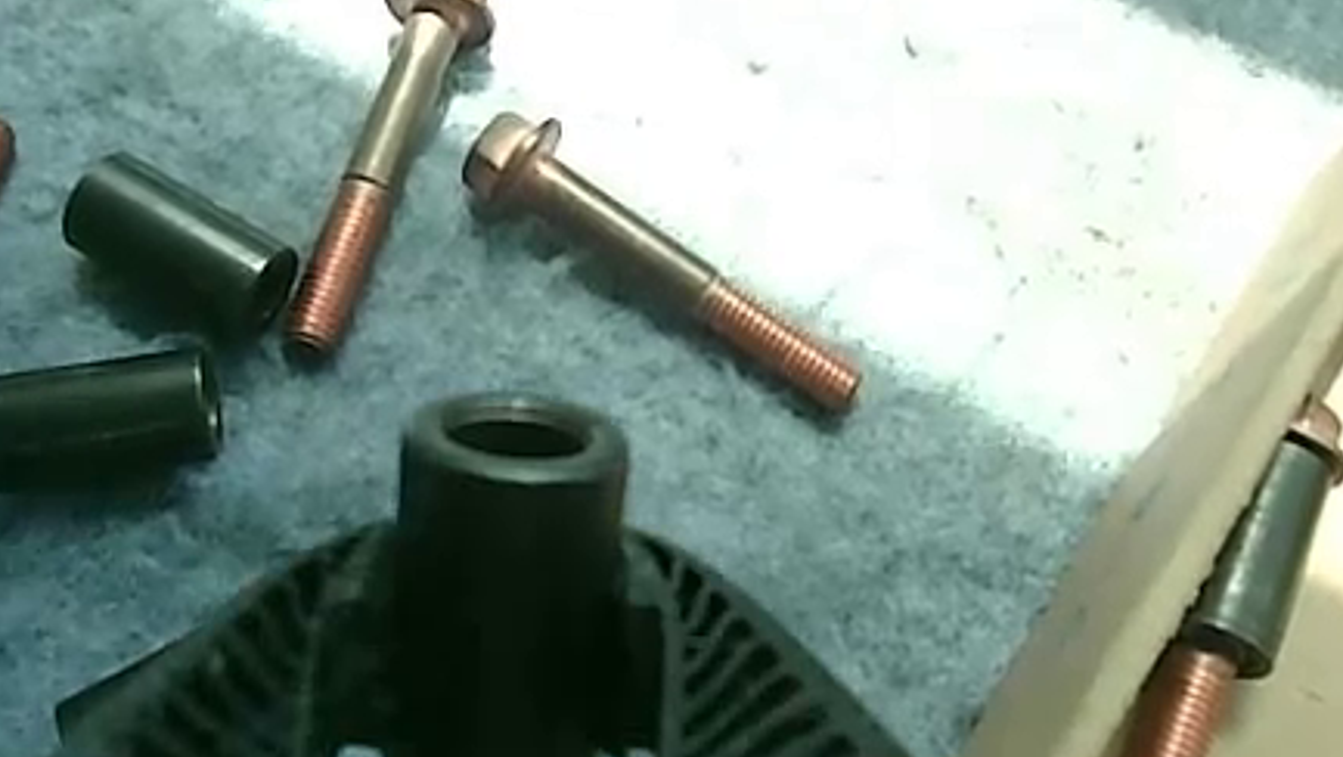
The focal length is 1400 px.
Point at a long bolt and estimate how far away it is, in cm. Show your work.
Position in the image: (513, 169)
Opposite edges: (476, 139), (851, 360)
Size in pixels = sqrt((851 - 476)^2 + (360 - 139)^2) = 435 px
Real size ≈ 7.3 cm
Depth = focal length * real size / size in pixels = 1400 * 7.3 / 435 = 23.5 cm
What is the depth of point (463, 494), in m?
0.116
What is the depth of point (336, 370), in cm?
22.8
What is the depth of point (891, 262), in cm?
24.4
